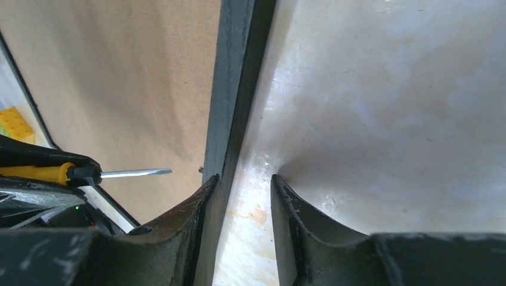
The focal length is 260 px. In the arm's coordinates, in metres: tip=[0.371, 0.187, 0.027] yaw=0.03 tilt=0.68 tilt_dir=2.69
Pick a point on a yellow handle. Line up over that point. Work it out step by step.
Yellow handle: pixel (48, 174)
Spot straight below the gripper: (256, 171)
Error right in the picture ≈ -0.104 m
Error up in the picture ≈ -0.003 m
Picture right, in the arm's axes = (cos(yaw), sin(yaw)) = (cos(0.03), sin(0.03)) = (1.000, 0.030)
Picture up, in the arm's axes = (-sin(yaw), cos(yaw)) = (-0.030, 1.000)
Move = error right × picture right + error up × picture up = -0.104 × (1.000, 0.030) + (-0.003) × (-0.030, 1.000) = (-0.104, -0.006) m
Goal = tip + move = (0.371, 0.187) + (-0.104, -0.006) = (0.267, 0.181) m
Length of the move = √((-0.104)² + (-0.006)²) = 0.104 m
Lined up to begin with (within 0.02 m)? 0.104 ≥ 0.02, so no
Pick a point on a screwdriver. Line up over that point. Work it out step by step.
Screwdriver: pixel (71, 175)
Spot straight below the gripper: (256, 171)
Error right in the picture ≈ -0.095 m
Error up in the picture ≈ -0.005 m
Picture right, in the arm's axes = (cos(yaw), sin(yaw)) = (cos(0.03), sin(0.03)) = (1.000, 0.030)
Picture up, in the arm's axes = (-sin(yaw), cos(yaw)) = (-0.030, 1.000)
Move = error right × picture right + error up × picture up = -0.095 × (1.000, 0.030) + (-0.005) × (-0.030, 1.000) = (-0.095, -0.008) m
Goal = tip + move = (0.371, 0.187) + (-0.095, -0.008) = (0.276, 0.179) m
Length of the move = √((-0.095)² + (-0.008)²) = 0.095 m
Lined up to begin with (within 0.02 m)? 0.095 ≥ 0.02, so no
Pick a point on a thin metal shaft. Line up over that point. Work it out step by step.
Thin metal shaft: pixel (106, 175)
Spot straight below the gripper: (256, 171)
Error right in the picture ≈ -0.087 m
Error up in the picture ≈ -0.012 m
Picture right, in the arm's axes = (cos(yaw), sin(yaw)) = (cos(0.03), sin(0.03)) = (1.000, 0.030)
Picture up, in the arm's axes = (-sin(yaw), cos(yaw)) = (-0.030, 1.000)
Move = error right × picture right + error up × picture up = -0.087 × (1.000, 0.030) + (-0.012) × (-0.030, 1.000) = (-0.087, -0.015) m
Goal = tip + move = (0.371, 0.187) + (-0.087, -0.015) = (0.284, 0.172) m
Length of the move = √((-0.087)² + (-0.015)²) = 0.088 m
Lined up to begin with (within 0.02 m)? 0.088 ≥ 0.02, so no
